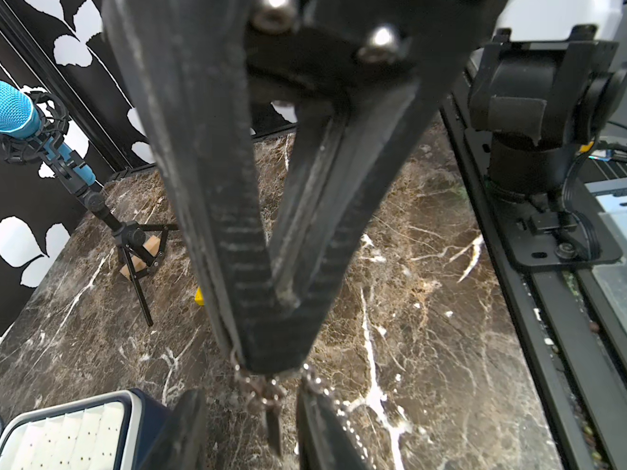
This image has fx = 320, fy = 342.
Can you tell how far the point at (598,157) is from the camera? (Unit: cm) Answer in a sentence.
In this image, the depth of the point at (598,157) is roughly 39.1cm.
How far into the scene is the point at (192,406), counting from the camera? (Unit: cm) Answer in a sentence.
The z-distance from the camera to the point at (192,406) is 8.0cm.
Farther one, the point at (561,457) or the point at (535,180)? Answer in a sentence.
As for the point at (561,457) and the point at (535,180), the farther away is the point at (535,180).
Need depth of the point at (458,338) from the camera. (Unit: cm) Answer in a sentence.
The z-distance from the camera to the point at (458,338) is 31.0cm.
